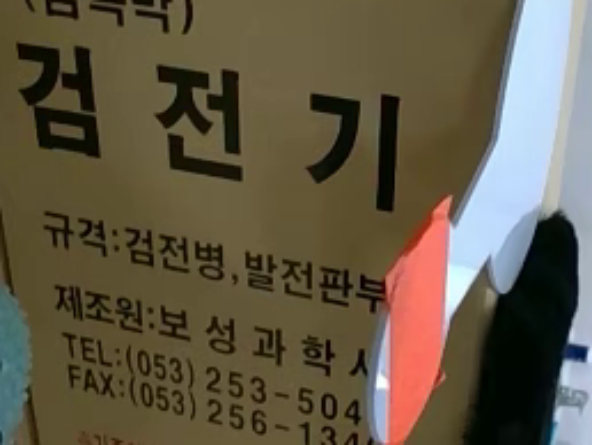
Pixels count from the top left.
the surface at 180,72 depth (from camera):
0.164 metres
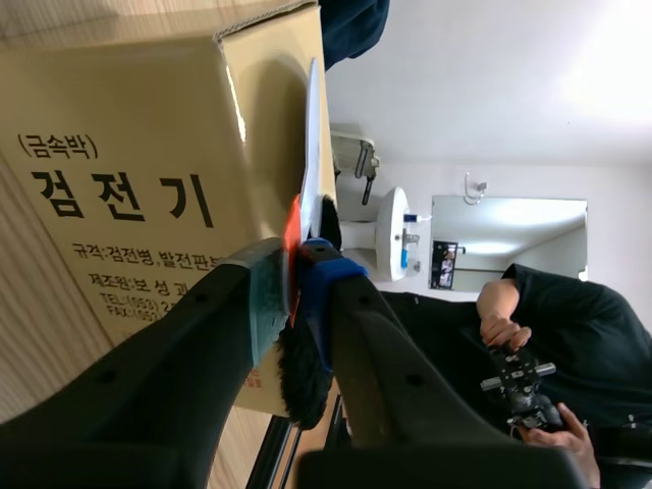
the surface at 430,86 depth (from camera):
1.835 metres
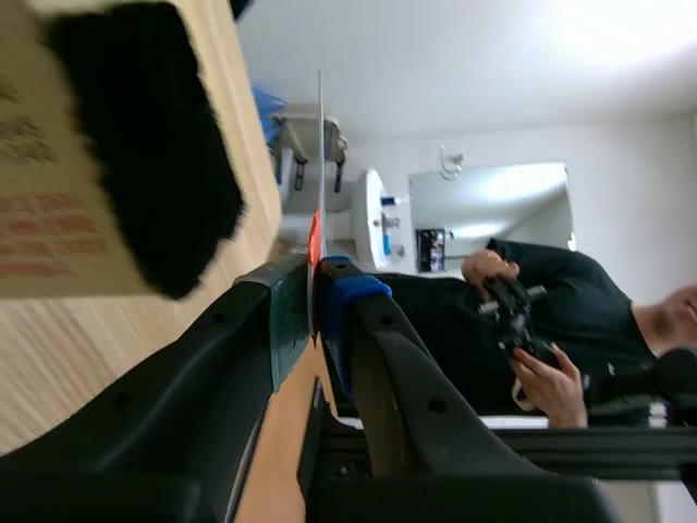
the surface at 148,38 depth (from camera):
0.144 metres
